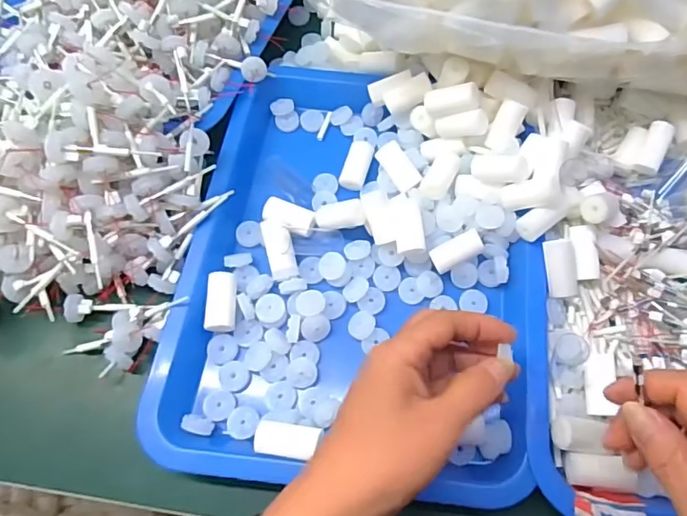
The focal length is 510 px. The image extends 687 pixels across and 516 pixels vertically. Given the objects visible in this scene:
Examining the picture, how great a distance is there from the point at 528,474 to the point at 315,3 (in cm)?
34.5

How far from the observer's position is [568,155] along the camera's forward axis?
1.196ft

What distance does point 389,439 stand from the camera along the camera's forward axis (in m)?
0.244

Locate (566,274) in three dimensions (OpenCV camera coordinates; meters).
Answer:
(0.162, 0.012, 0.355)

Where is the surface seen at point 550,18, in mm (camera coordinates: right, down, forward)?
(146, -169, 337)

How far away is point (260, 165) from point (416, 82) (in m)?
0.151

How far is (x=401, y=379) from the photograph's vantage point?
0.256m

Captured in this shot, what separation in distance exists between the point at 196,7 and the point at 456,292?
322 mm

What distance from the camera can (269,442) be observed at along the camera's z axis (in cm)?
33.3

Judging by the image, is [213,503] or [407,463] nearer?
[407,463]

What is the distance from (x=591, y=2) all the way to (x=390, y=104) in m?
0.164

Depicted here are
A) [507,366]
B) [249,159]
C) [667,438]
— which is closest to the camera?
[667,438]

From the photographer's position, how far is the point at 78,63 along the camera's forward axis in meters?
0.374

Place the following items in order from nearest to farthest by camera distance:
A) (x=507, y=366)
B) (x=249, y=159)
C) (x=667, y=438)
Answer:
(x=667, y=438), (x=507, y=366), (x=249, y=159)

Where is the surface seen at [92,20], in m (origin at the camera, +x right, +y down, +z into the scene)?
(-0.203, -0.195, 0.431)

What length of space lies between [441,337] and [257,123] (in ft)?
0.914

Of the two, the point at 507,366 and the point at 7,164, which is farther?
the point at 7,164

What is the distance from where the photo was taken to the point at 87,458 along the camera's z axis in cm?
37.7

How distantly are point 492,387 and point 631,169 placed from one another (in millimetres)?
250

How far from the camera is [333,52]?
1.520ft

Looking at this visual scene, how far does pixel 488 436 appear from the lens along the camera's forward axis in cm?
34.1

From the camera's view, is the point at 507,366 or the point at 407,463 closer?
the point at 407,463

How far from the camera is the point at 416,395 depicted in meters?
0.259
